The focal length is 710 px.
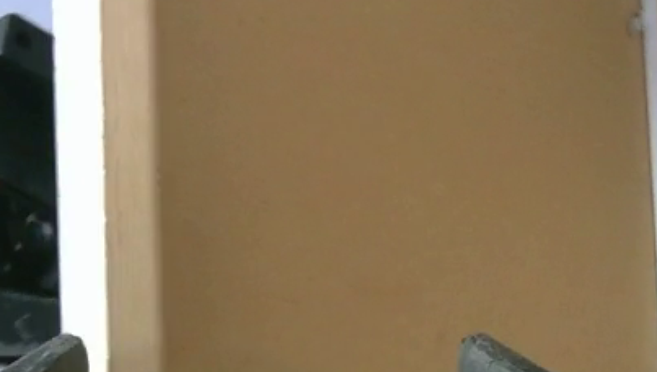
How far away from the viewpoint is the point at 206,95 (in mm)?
209

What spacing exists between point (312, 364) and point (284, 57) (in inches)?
3.86

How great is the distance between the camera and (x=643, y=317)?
1.202 ft

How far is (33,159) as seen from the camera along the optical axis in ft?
0.856

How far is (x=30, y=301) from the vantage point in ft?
0.736

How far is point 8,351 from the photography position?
0.216 metres

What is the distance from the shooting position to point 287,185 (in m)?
0.225

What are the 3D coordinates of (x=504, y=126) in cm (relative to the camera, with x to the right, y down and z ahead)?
(7.3, -2.4, 30.6)

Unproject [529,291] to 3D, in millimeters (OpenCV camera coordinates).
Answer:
(84, 45, 302)

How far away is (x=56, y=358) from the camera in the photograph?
0.122 metres

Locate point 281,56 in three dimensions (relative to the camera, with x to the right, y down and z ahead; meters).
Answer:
(-0.016, -0.041, 0.232)

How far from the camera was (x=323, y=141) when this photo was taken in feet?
0.780

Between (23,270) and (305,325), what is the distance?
0.367 ft

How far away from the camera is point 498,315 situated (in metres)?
0.286
